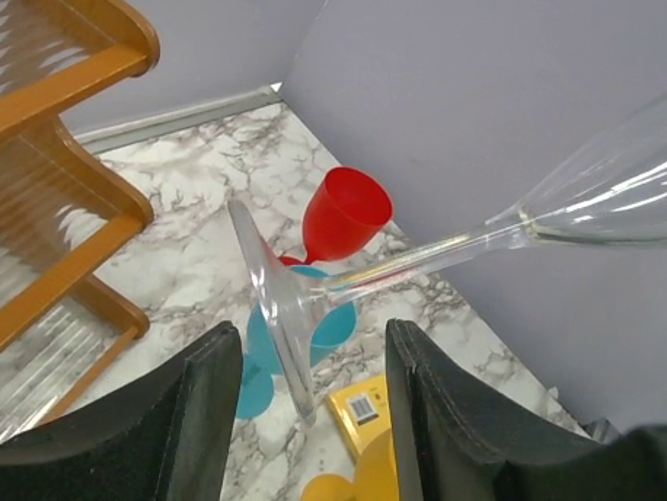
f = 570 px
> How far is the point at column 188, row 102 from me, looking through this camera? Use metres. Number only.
0.810
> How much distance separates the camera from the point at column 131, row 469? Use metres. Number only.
0.069
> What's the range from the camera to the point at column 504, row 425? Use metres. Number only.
0.078
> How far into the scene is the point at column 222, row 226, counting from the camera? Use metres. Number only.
0.710
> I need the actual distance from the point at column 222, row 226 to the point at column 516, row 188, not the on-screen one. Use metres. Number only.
0.411
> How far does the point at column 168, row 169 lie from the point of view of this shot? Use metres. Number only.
0.720
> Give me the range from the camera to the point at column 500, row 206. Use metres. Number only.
0.827
